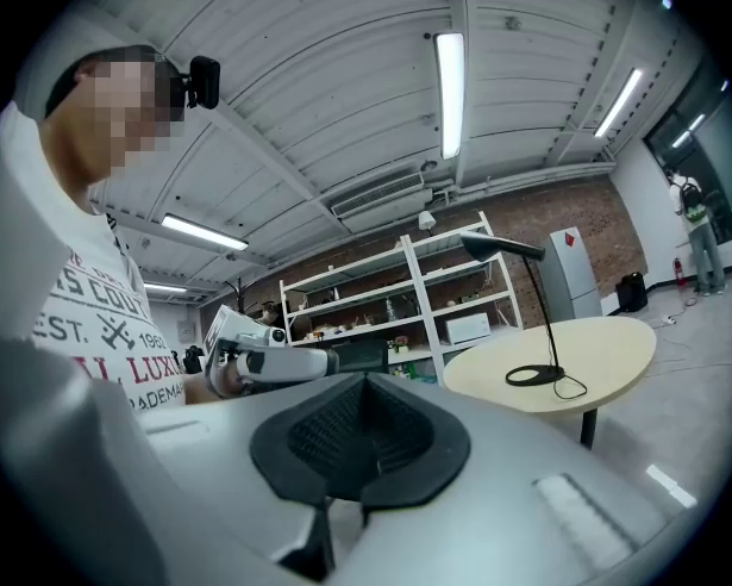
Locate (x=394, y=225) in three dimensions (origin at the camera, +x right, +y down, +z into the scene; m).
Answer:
(0.453, -1.067, 2.721)

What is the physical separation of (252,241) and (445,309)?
3228 millimetres

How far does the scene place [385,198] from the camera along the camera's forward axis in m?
2.12

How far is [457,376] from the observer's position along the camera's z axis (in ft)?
2.31

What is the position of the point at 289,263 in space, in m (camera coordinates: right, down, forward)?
(-1.483, -0.564, 3.317)

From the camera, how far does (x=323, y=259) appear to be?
3.14 m

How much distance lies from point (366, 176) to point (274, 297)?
9.436 ft

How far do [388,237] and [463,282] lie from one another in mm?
1324

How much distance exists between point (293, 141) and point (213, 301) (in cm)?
519.9

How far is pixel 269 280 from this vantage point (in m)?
3.56

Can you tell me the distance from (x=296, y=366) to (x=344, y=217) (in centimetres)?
254.3

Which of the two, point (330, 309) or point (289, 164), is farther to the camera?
point (330, 309)

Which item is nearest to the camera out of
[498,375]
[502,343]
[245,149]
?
[498,375]

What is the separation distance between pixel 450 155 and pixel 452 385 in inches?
78.08

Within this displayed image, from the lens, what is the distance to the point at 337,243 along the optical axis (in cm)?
300.7

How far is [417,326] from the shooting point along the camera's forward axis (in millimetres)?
2489

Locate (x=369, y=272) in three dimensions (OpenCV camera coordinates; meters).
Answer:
(0.055, -0.316, 2.700)

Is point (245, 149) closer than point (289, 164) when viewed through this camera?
Yes

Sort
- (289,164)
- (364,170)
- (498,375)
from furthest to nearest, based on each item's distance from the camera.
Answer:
(364,170), (289,164), (498,375)

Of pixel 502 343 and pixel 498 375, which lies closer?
pixel 498 375

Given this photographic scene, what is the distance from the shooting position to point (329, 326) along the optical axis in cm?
267.4

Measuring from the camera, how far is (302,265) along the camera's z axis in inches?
129.26

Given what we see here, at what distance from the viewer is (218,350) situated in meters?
0.14
